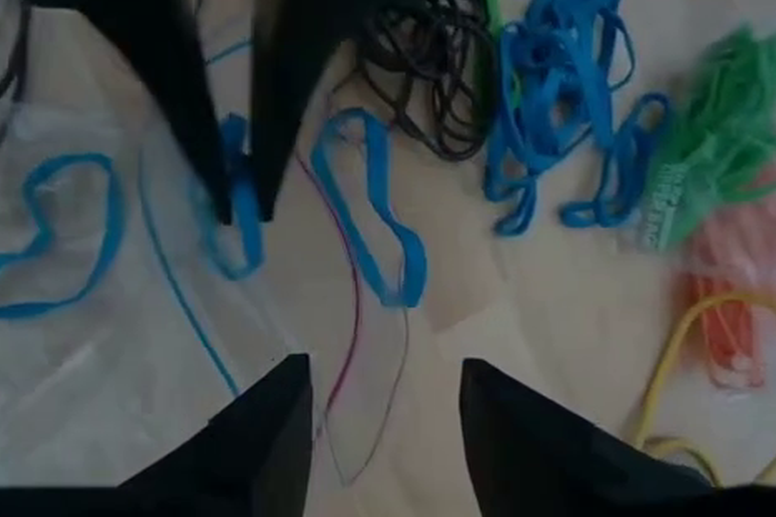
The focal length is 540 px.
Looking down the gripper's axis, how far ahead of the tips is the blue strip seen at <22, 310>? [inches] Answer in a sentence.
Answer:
To be level with the blue strip seen at <22, 310>, the gripper must still advance 3.3 inches.
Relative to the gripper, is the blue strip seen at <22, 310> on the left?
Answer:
Yes.
